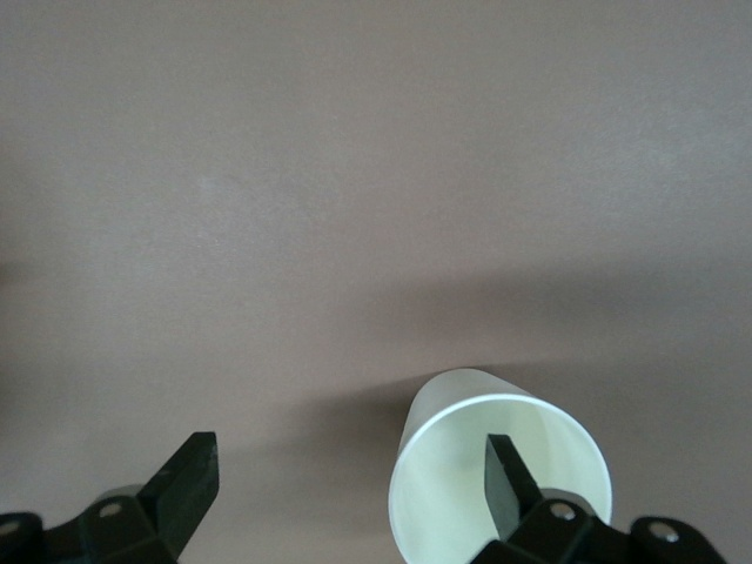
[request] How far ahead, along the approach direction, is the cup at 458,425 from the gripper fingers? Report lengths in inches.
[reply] 2.8 in.
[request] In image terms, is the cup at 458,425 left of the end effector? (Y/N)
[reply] N.
